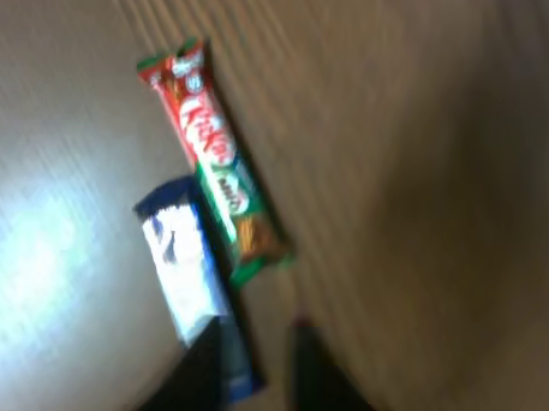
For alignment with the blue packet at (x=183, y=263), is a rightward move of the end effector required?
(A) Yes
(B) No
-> B
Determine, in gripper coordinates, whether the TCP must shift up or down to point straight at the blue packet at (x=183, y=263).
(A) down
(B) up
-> A
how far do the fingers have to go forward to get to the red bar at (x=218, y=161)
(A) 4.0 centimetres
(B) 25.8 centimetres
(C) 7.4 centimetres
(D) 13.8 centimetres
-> D
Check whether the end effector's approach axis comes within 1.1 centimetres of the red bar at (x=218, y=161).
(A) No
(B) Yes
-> A
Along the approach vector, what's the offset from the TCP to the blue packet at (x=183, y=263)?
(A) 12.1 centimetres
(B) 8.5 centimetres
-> A
